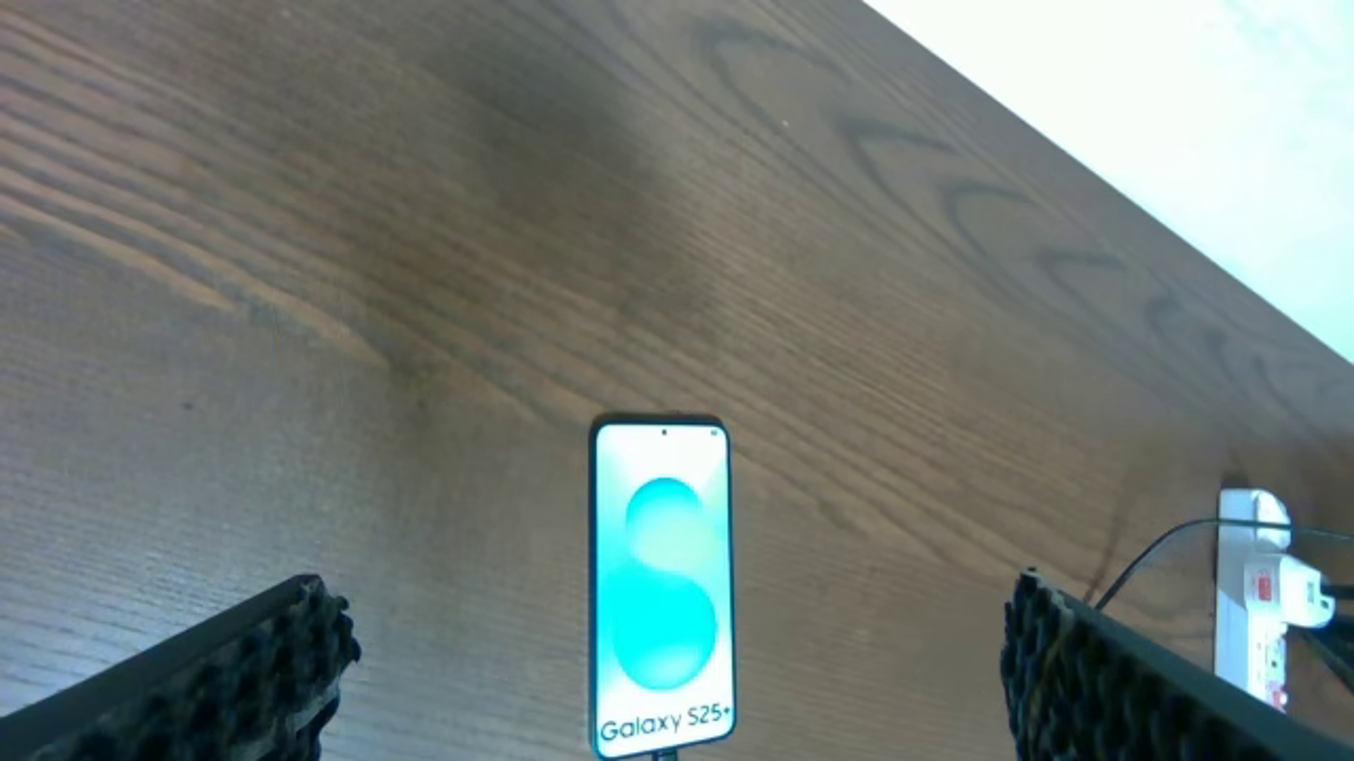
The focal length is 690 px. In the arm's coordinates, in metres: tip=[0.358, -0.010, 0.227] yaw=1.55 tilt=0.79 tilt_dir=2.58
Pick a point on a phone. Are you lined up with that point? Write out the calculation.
Phone: pixel (661, 504)
Spot straight below the gripper: (433, 551)
Error right in the picture ≈ 0.105 m
Error up in the picture ≈ 0.022 m
Picture right, in the arm's axes = (cos(yaw), sin(yaw)) = (cos(1.55), sin(1.55)) = (0.021, 1.000)
Picture up, in the arm's axes = (-sin(yaw), cos(yaw)) = (-1.000, 0.021)
Move = error right · picture right + error up · picture up = 0.105 · (0.021, 1.000) + 0.022 · (-1.000, 0.021) = (-0.020, 0.105) m
New position = tip + move = (0.358, -0.010) + (-0.020, 0.105) = (0.338, 0.095) m
Distance to move = √((-0.020)² + 0.105²) = 0.107 m
Lined up (within 0.02 m)? 0.107 ≥ 0.02, so no
